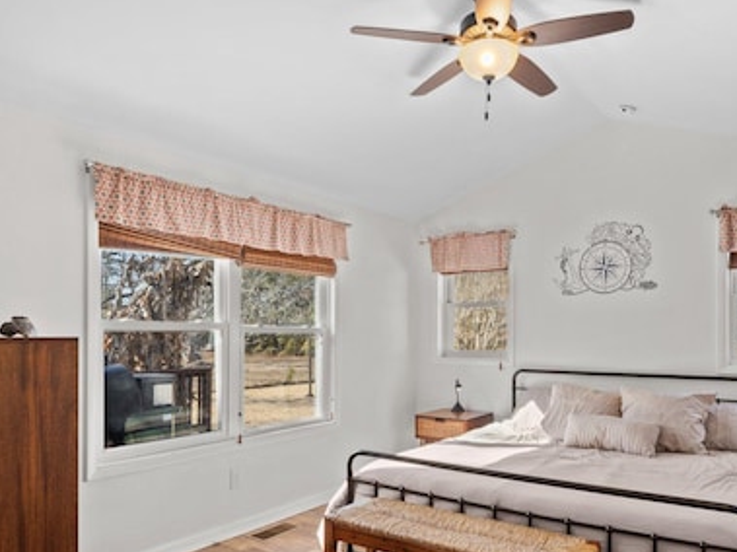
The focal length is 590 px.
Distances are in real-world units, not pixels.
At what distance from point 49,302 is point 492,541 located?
2.48 metres

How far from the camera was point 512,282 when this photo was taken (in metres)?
4.90

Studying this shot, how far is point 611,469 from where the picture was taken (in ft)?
9.59

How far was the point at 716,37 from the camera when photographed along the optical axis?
2.69 metres

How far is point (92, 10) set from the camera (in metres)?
2.59

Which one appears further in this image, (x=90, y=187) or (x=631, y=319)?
(x=631, y=319)

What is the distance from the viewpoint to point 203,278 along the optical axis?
401 centimetres

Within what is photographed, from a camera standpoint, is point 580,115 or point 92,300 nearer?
point 92,300

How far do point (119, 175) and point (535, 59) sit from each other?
2.41 metres

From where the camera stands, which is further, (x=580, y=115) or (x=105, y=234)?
(x=580, y=115)

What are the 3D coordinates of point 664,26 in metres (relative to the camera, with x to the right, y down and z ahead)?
(1.38, -1.16, 2.72)

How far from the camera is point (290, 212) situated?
438 centimetres

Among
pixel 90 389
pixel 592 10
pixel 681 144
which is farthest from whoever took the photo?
pixel 681 144

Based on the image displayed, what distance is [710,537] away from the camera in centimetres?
200

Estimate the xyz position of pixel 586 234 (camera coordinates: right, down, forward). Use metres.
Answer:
(1.73, -0.33, 4.56)

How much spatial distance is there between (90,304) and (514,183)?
331 cm

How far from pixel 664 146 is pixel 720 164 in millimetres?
419

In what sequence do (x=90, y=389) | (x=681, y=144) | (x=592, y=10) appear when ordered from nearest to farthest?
1. (x=592, y=10)
2. (x=90, y=389)
3. (x=681, y=144)

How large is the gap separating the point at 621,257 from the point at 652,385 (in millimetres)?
998

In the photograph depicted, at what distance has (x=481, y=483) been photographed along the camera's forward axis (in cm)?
274

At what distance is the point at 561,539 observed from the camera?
222 centimetres

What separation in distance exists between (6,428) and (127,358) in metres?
1.63

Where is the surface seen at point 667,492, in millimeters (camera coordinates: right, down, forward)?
(1366, 988, 2483)
